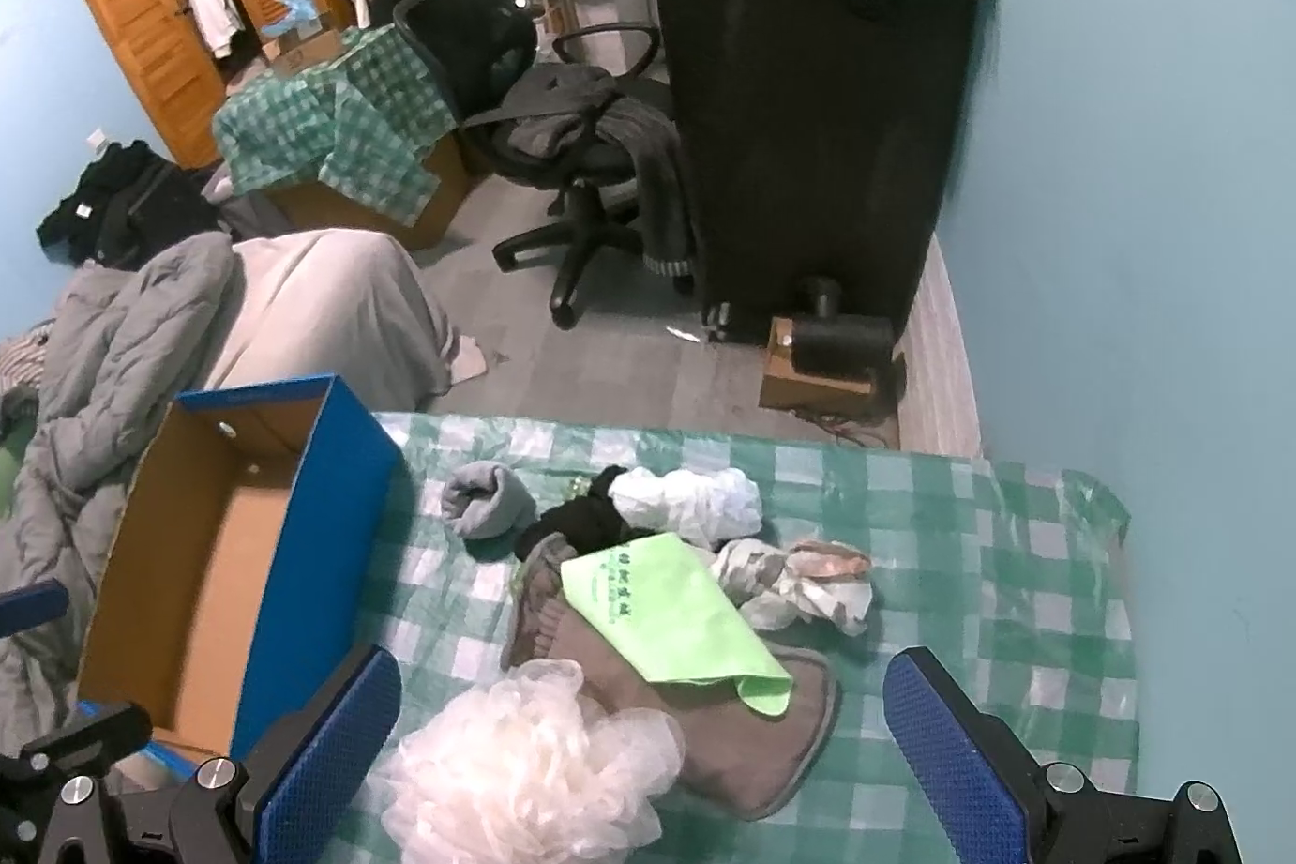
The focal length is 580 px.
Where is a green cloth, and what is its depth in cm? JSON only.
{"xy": [668, 625], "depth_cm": 30.9}
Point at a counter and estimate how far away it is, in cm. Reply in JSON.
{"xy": [996, 540], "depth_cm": 35.1}
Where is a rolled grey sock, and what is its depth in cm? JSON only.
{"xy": [485, 498], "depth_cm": 38.7}
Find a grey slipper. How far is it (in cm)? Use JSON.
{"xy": [743, 728], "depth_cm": 30.2}
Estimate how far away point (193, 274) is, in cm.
86.9
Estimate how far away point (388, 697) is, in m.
0.10
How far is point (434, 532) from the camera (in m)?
0.41
